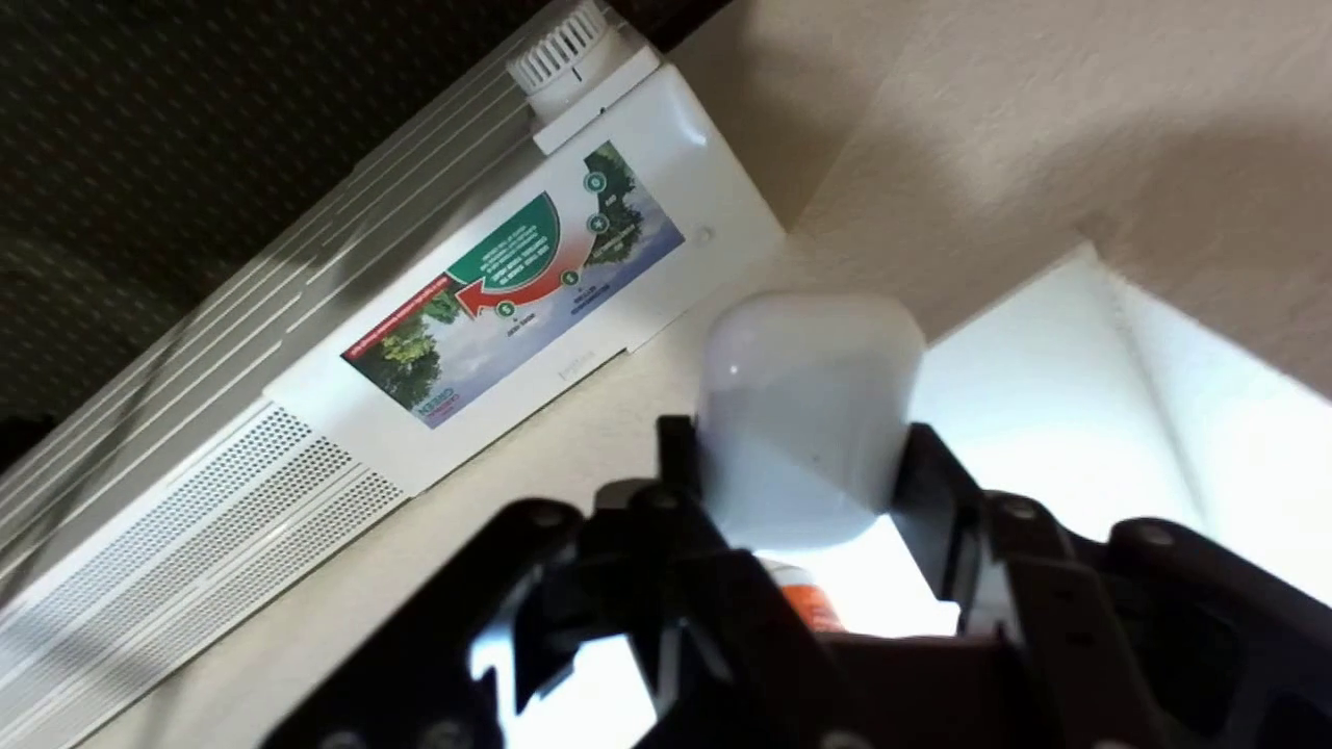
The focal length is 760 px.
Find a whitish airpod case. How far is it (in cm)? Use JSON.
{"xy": [808, 416], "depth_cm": 14.9}
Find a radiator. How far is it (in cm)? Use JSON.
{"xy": [582, 281], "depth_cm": 46.2}
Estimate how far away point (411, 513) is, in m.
0.522
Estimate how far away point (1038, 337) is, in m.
0.320
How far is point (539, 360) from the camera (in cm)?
48.4
